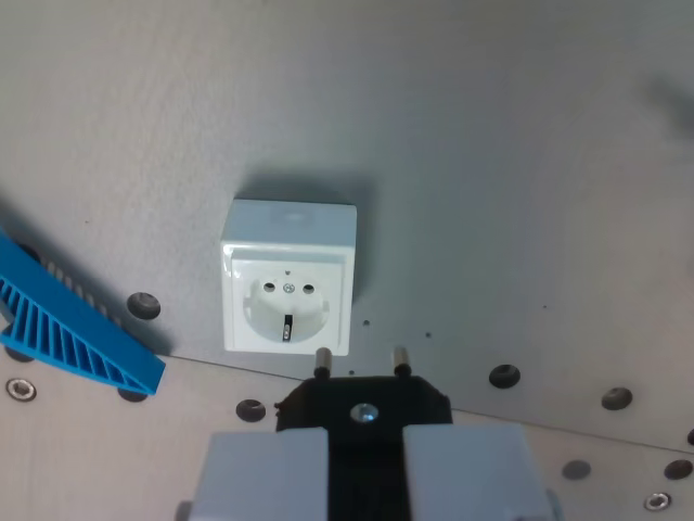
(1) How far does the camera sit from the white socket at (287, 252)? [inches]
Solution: around 10.7 in
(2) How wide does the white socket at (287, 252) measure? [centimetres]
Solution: around 5.5 cm
